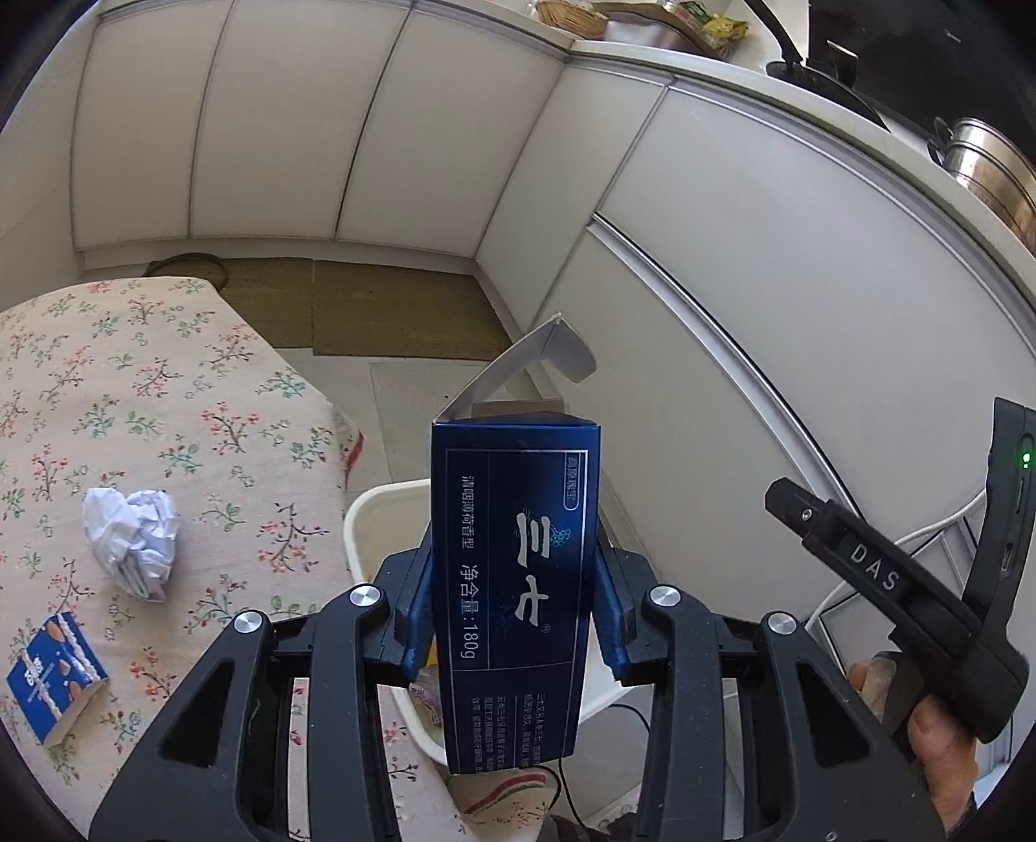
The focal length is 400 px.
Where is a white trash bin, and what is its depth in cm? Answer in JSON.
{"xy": [386, 521], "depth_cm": 31.1}
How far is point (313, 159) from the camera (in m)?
0.679
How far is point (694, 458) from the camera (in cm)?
52.4
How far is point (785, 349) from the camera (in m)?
0.400
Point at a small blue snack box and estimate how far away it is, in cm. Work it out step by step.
Pixel: (516, 475)
Edges: (432, 544), (596, 544)
Apparent size = 596 - 432 = 164 px
True size ≈ 3.8 cm
Depth = focal length × true size / apparent size = 400 × 3.8 / 164 = 9.3 cm
